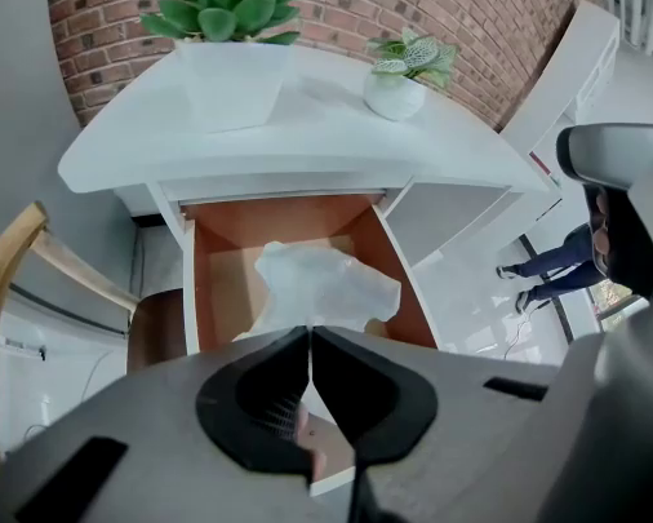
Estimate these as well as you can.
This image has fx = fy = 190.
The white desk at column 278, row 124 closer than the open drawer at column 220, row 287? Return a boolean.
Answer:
True
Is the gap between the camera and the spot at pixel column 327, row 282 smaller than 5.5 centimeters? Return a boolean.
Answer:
False
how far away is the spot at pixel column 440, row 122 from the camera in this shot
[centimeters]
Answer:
Roughly 25.1 centimeters.
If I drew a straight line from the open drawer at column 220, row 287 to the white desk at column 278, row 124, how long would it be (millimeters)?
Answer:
~265 millimeters
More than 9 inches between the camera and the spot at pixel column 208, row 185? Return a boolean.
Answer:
False
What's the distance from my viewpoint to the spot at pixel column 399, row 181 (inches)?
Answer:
Roughly 9.9 inches from the viewpoint.
